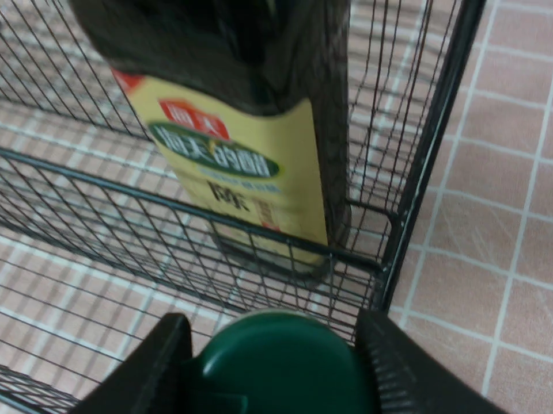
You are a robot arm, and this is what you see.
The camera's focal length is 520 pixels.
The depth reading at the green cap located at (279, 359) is 10.4 centimeters.
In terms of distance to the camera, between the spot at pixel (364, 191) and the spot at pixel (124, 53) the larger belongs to the spot at pixel (364, 191).
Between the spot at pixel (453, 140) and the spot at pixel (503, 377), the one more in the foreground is the spot at pixel (503, 377).
